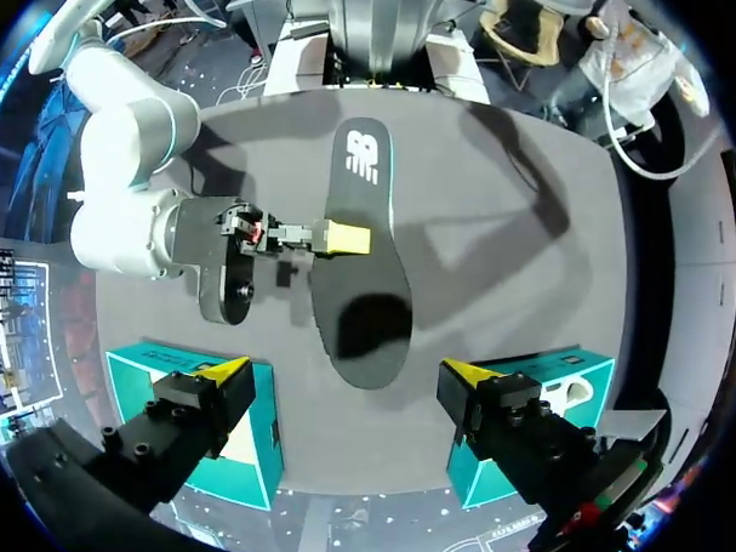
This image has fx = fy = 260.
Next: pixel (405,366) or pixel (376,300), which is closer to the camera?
Pixel (376,300).

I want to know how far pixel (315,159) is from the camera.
Estimated at 47.7 centimetres.

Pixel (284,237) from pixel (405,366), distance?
The distance is about 37.6 centimetres.

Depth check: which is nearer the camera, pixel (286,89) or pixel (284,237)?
Pixel (284,237), it seems.

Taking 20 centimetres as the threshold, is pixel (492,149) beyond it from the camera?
yes

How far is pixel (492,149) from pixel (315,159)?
About 39.9 centimetres.

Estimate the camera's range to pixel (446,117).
Close to 48.8 centimetres.

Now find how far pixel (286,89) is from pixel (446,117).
About 58.4 centimetres apart.

